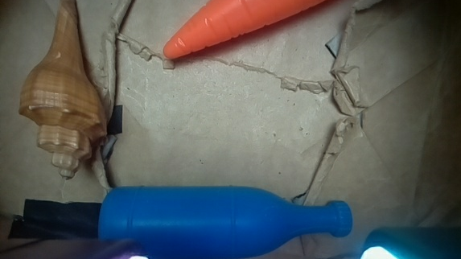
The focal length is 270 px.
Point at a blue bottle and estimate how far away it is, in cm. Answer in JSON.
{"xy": [179, 224], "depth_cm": 10.5}
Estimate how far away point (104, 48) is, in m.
0.12
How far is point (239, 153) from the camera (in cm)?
13.1
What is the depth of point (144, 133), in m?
0.13
